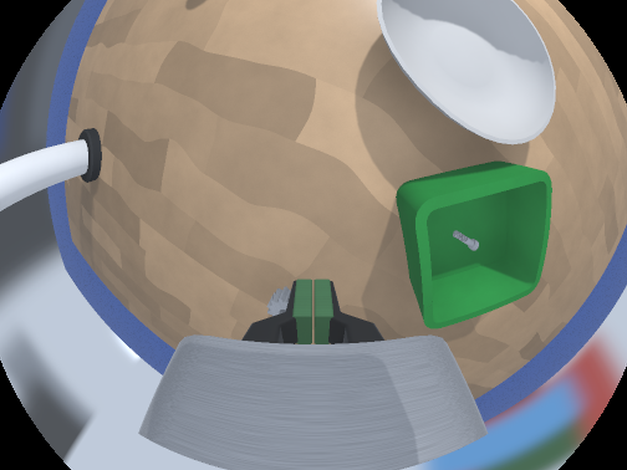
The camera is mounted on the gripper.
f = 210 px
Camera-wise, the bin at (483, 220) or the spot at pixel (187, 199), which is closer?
the bin at (483, 220)
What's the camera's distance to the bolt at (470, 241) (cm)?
about 14.4 cm
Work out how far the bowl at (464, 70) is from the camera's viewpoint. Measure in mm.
about 97 mm
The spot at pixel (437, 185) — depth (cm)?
about 11.2 cm
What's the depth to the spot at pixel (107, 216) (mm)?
about 232 mm
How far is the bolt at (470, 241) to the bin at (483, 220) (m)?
about 0.023 m
